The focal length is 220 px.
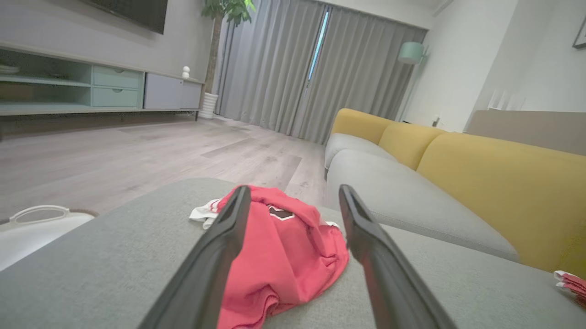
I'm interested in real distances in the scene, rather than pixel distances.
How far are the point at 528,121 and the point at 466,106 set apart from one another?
2.033 feet

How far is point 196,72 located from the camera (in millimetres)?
3016

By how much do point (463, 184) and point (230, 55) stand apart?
11.947ft

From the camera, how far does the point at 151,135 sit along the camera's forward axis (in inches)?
71.68

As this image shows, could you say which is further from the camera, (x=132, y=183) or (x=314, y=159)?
(x=314, y=159)

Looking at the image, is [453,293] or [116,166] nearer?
[453,293]

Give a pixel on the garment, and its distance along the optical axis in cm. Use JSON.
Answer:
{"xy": [284, 255], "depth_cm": 21.6}

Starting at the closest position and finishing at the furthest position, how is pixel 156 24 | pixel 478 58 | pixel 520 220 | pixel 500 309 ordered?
pixel 500 309, pixel 520 220, pixel 478 58, pixel 156 24

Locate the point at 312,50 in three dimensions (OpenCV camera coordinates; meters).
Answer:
(0.298, -1.903, 3.396)

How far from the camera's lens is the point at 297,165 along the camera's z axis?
216.1 centimetres

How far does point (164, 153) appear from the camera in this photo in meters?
1.535

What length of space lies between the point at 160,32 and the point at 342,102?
2513mm

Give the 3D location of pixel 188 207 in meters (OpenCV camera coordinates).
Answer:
(-0.173, 0.053, 0.369)

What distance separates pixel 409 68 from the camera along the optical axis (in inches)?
128.95

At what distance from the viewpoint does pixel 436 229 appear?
664 millimetres

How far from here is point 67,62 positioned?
1415 millimetres

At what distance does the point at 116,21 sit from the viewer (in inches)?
69.98

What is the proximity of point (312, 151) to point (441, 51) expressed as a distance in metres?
1.865
